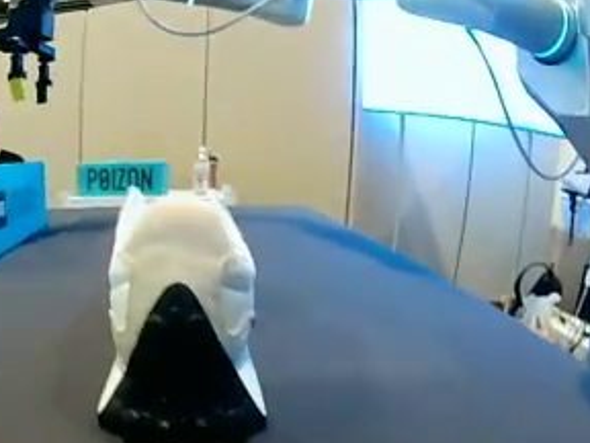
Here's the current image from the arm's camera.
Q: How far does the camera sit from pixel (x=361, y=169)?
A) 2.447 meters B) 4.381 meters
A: A
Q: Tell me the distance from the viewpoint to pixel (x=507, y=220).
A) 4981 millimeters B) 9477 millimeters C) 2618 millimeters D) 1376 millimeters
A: C
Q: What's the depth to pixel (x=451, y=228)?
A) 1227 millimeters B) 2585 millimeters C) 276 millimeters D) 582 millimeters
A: B
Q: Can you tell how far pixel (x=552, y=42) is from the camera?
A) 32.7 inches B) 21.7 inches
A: B
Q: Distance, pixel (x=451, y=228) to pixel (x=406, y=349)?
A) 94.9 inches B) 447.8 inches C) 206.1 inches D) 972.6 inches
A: A
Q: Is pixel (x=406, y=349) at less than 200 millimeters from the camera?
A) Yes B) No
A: B
